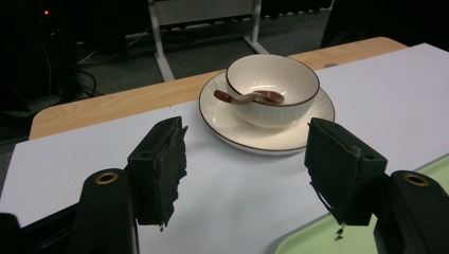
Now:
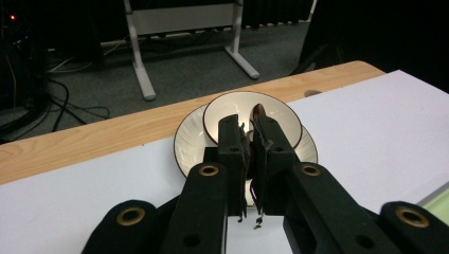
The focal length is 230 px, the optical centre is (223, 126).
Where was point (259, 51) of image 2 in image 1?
[279, 40]
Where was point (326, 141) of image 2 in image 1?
[344, 105]
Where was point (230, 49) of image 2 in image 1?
[249, 38]
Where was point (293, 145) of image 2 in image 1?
[310, 95]
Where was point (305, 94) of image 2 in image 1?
[324, 66]
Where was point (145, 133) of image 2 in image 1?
[171, 99]
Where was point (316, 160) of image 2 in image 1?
[332, 117]
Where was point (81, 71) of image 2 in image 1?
[106, 62]
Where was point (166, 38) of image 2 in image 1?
[186, 30]
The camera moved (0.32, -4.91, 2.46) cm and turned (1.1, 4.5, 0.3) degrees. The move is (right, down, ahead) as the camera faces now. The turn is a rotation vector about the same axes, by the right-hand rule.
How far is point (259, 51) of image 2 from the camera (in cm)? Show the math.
Same point in image 1: (279, 40)
Lens distortion: small
With the camera's turn undone = (279, 40) rotated by (-1.1, -4.5, -0.3) degrees = (259, 46)
Parallax in y = 46 - 51 = -5 px, too small to triangulate
Depth by eye: about 190.2 cm
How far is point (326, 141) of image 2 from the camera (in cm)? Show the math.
Same point in image 1: (344, 105)
Lens distortion: small
With the camera's turn undone = (344, 105) rotated by (-1.1, -4.5, -0.3) degrees = (322, 110)
Parallax in y = 110 - 141 = -31 px
Pixels from centre = 110 - 126 = -16 px
Depth = (focal length * move down - pixels from centre * move ahead) / parallax = (230 * (-4.91) - (-16) * 2.46) / (-31) = (-1129.3 - (-39.36)) / (-31) = -1089.94 / (-31) = 35.2 cm
